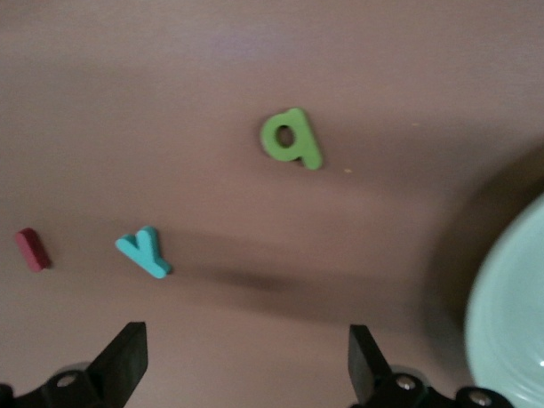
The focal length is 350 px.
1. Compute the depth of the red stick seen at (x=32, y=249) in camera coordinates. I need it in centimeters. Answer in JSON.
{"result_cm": 21.5}
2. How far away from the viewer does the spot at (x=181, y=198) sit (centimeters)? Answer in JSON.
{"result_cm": 19.8}
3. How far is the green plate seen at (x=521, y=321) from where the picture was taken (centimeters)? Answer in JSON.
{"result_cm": 19.3}
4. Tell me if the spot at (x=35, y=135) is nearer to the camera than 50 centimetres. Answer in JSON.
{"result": true}
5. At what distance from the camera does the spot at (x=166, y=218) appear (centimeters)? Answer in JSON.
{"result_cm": 20.4}
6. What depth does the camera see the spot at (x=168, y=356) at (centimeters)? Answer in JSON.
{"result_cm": 24.1}
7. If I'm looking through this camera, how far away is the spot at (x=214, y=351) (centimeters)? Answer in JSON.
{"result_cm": 23.5}
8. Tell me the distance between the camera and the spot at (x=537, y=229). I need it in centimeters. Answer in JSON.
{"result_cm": 17.0}
